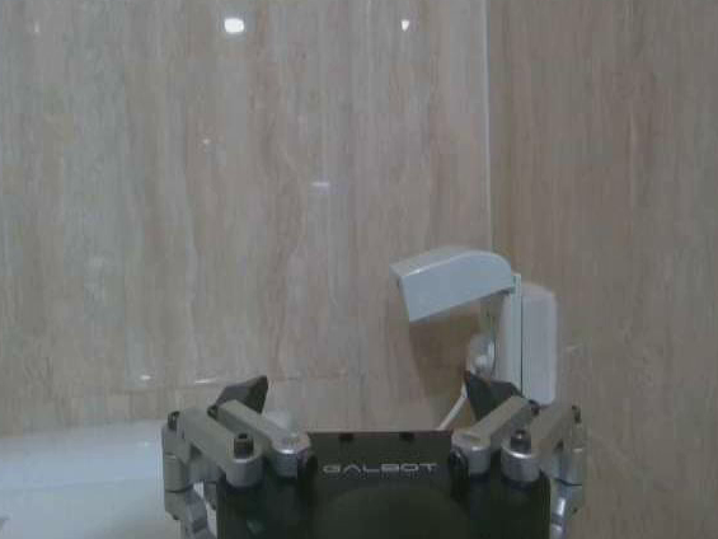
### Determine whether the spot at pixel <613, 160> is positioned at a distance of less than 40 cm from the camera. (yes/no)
Yes

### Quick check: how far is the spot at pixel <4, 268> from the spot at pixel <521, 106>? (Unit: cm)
57.6

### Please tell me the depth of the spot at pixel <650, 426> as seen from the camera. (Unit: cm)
29.2

